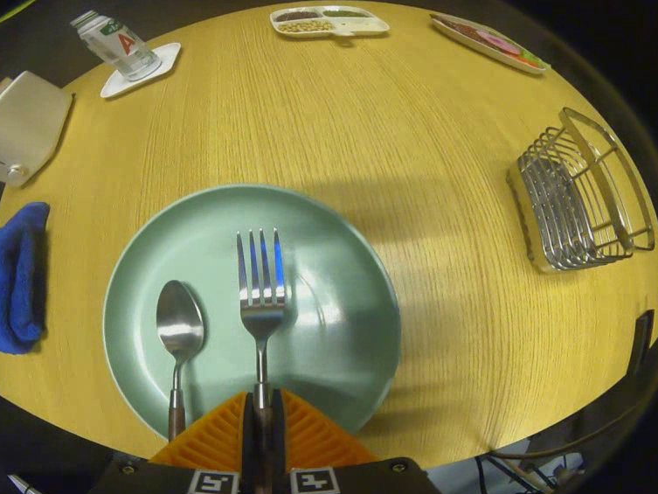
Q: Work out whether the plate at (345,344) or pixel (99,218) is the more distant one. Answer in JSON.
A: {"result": "pixel (99,218)"}
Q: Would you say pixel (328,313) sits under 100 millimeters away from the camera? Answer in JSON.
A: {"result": false}
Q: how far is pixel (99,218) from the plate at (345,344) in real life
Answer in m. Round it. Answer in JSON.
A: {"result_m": 0.27}
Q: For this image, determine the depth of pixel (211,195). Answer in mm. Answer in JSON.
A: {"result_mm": 180}
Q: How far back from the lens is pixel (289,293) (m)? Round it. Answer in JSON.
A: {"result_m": 0.18}
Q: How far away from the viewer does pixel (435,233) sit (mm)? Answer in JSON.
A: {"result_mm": 195}
